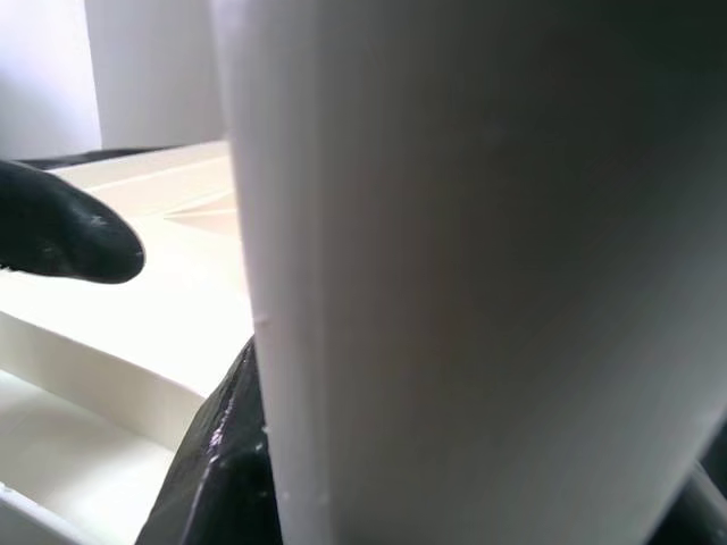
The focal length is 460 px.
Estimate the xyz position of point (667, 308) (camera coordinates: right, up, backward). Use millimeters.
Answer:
(45, -6, -68)

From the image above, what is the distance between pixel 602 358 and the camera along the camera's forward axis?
0.070 m

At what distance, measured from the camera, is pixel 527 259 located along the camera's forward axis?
63 millimetres

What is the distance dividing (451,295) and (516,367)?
0.016 m

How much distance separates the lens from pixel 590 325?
0.067 m

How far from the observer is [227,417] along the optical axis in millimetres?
78

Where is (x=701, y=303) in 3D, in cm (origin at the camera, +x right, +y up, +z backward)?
(5.0, -0.5, -6.8)

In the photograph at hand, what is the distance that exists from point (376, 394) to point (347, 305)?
1.6 centimetres

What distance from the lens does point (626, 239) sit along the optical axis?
63 mm

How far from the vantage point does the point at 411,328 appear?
68 mm

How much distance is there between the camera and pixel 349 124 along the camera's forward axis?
0.061 m

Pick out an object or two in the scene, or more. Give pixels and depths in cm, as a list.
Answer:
- held leg (477,274): 6.4 cm

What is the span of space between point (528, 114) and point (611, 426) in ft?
0.173

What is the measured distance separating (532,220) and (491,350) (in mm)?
20

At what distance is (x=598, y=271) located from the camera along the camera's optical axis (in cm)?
6.4
